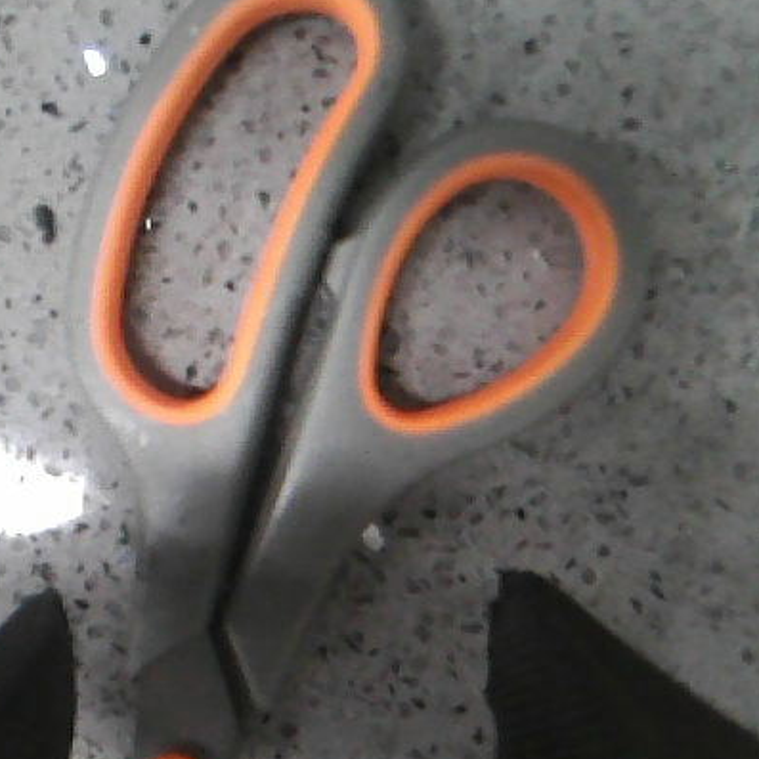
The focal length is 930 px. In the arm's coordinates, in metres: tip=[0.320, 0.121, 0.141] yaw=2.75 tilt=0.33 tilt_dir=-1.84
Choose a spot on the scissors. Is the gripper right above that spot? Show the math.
Scissors: at (232, 582)
Going straight down, the gripper lands at: (297, 615)
Gap right in the picture ≈ -0.010 m
Gap up in the picture ≈ 0.005 m
Picture right, in the arm's axes = (cos(yaw), sin(yaw)) = (cos(2.75), sin(2.75)) = (-0.924, 0.382)
Picture up, in the arm's axes = (-sin(yaw), cos(yaw)) = (-0.382, -0.924)
Move = gap right · picture right + gap up · picture up = -0.010 · (-0.924, 0.382) + 0.005 · (-0.382, -0.924) = (0.007, -0.008) m
Goal = tip + move = (0.320, 0.121) + (0.007, -0.008) = (0.327, 0.113) m
Length of the move = √(0.007² + (-0.008)²) = 0.011 m
Lined up (within 0.02 m)? 0.011 < 0.02, so yes
